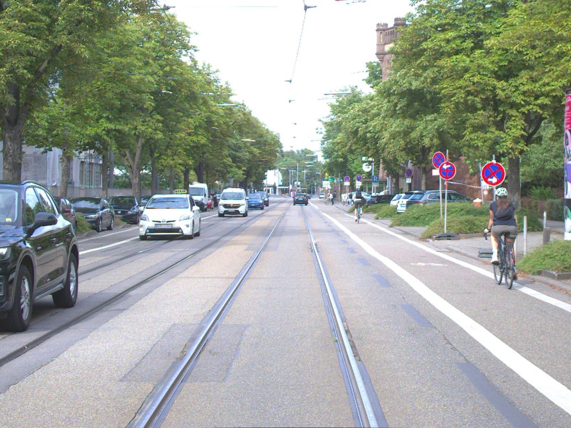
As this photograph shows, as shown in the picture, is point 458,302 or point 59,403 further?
point 458,302

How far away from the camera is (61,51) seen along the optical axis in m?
36.8

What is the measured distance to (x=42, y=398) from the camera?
29.2ft

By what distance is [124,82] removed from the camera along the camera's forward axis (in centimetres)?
4788

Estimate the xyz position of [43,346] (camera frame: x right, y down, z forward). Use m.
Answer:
(-2.41, 1.31, 12.20)

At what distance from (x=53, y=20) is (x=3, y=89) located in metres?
3.44

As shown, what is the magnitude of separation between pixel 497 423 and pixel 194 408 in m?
2.12

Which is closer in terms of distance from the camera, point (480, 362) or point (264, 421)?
point (264, 421)

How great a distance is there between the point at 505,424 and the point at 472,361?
10.3ft

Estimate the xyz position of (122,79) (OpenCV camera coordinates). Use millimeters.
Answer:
(-6309, -5171, 47290)

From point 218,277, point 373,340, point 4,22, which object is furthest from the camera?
point 4,22

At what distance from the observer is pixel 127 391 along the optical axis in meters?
9.25

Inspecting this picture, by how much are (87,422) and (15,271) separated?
545 centimetres

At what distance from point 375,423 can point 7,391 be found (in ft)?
9.49

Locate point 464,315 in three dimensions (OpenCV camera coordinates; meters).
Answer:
(2.28, 1.28, 15.53)

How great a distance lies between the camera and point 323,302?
1682 cm

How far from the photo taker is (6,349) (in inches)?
460

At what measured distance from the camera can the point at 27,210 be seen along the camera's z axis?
50.8 feet

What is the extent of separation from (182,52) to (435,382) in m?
62.0

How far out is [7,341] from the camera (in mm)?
12348

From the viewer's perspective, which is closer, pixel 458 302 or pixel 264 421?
pixel 264 421

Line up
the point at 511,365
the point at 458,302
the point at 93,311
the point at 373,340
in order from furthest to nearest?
the point at 458,302
the point at 93,311
the point at 373,340
the point at 511,365

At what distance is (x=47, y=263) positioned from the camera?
46.4 ft
